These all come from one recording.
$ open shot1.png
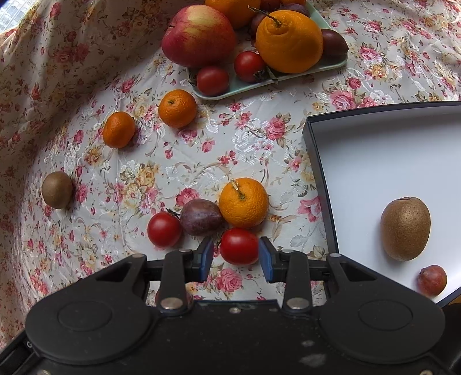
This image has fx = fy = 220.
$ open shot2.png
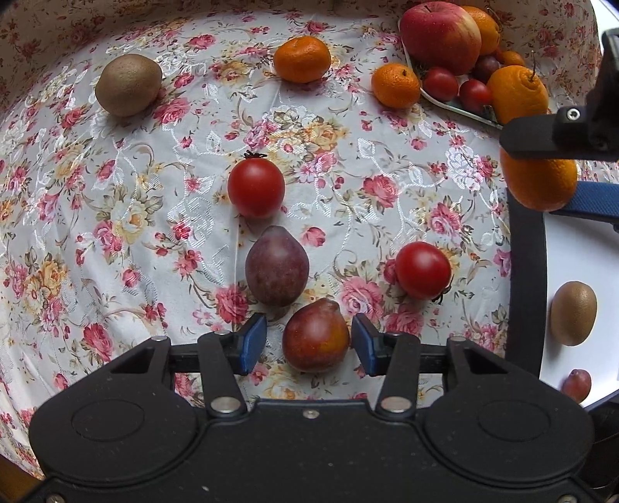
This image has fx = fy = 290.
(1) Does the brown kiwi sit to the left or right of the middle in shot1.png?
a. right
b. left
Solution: a
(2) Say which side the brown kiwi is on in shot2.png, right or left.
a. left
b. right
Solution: a
